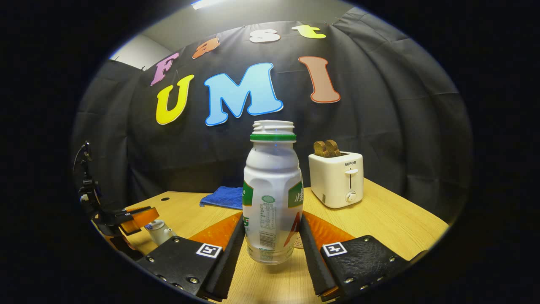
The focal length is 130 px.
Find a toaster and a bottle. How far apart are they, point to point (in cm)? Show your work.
Toaster: pixel (336, 172), depth ≈ 30.0 cm
Bottle: pixel (272, 191), depth ≈ 9.0 cm
Difference across the image ≈ 16.1 cm
Depth difference = 30.0 − 9.0 = 21.0 cm
Straight-line distance = √(difference across the image² + depth difference²) = √(16.1² + 21.0²) = 26.5 cm
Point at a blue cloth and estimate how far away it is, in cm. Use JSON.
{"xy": [225, 197], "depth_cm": 46.8}
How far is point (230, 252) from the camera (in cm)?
6.6
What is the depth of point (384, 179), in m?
0.440
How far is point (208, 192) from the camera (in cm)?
61.8
